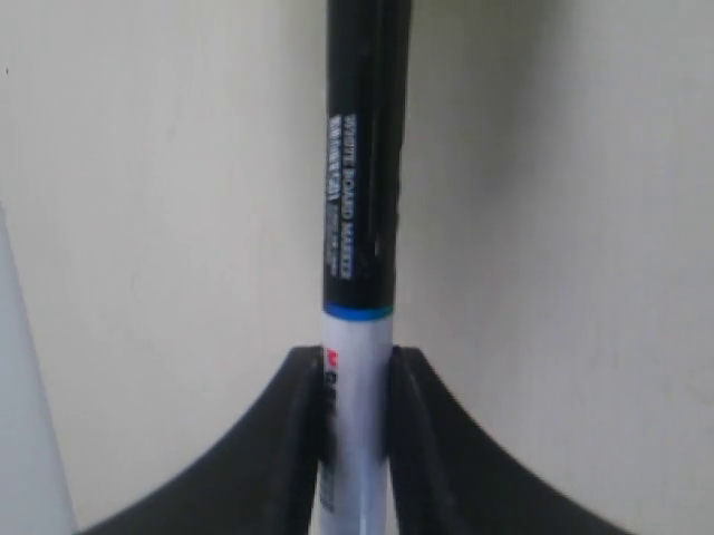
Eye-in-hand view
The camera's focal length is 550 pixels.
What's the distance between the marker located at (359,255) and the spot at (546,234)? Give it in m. about 0.062 m
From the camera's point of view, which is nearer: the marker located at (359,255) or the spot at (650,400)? the marker located at (359,255)
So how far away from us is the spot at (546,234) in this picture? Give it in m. about 0.134 m
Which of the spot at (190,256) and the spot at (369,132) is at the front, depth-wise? the spot at (369,132)
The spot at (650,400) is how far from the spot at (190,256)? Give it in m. about 0.153 m
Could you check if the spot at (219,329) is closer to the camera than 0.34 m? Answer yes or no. yes
